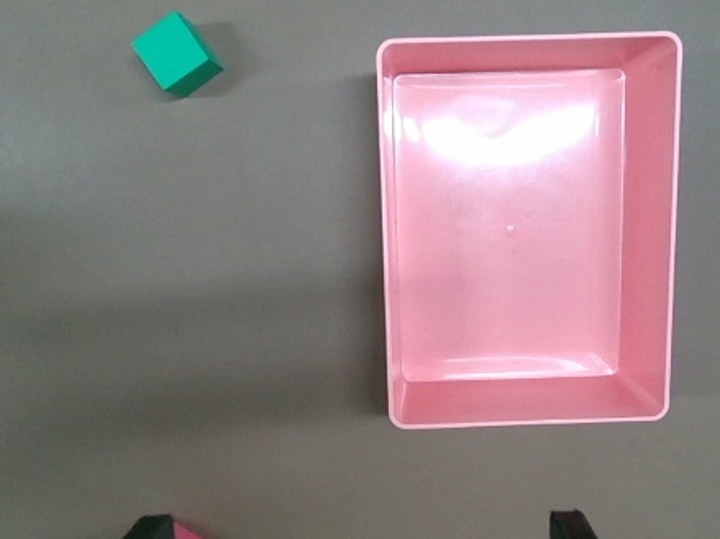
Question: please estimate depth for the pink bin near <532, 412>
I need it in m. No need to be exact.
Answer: 0.56 meters.

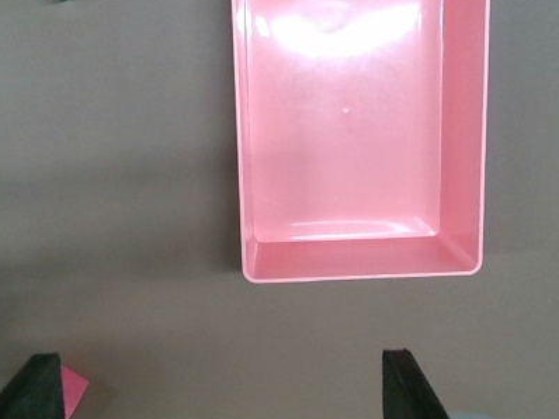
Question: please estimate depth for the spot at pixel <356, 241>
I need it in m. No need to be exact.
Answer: 0.65 meters.

